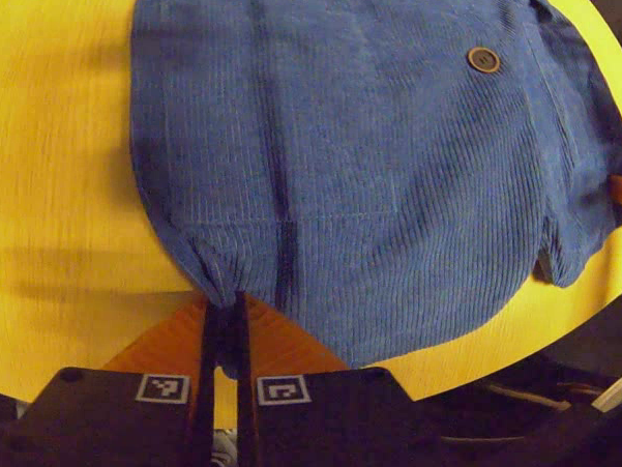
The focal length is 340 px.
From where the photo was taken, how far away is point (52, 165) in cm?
13.4

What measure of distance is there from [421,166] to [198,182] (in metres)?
0.119

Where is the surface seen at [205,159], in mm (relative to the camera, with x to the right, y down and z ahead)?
(-49, -39, 146)

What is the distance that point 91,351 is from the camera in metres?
0.137

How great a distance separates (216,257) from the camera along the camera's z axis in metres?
0.142

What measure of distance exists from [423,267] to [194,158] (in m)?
0.130

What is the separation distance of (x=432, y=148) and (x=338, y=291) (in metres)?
0.102

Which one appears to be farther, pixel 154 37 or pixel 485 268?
pixel 485 268

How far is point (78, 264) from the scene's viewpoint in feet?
0.460

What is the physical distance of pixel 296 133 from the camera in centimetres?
15.0

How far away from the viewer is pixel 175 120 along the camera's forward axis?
14.1cm

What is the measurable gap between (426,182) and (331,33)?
113mm

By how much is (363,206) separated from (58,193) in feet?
0.524

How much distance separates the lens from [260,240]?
0.150 m

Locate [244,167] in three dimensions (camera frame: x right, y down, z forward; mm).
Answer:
(-31, -35, 150)

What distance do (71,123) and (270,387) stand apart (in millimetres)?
174

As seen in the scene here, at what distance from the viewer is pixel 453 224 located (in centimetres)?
17.0

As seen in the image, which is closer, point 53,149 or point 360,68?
point 53,149

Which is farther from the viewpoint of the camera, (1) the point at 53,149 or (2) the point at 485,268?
(2) the point at 485,268

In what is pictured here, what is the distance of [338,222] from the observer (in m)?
0.157

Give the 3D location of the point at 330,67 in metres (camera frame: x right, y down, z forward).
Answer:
(0.016, -0.103, 0.164)
